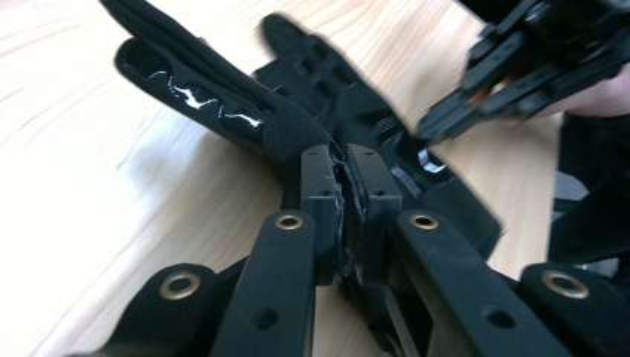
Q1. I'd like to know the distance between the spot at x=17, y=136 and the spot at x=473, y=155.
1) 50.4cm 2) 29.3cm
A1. 2

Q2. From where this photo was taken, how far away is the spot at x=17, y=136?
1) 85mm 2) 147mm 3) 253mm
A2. 2

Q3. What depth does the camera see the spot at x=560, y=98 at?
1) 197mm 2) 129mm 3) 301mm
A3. 1

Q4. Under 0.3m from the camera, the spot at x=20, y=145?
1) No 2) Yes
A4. 2

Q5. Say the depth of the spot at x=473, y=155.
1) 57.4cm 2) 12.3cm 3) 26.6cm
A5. 3

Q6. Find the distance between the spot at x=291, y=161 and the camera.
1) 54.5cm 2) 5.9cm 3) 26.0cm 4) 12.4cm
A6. 4

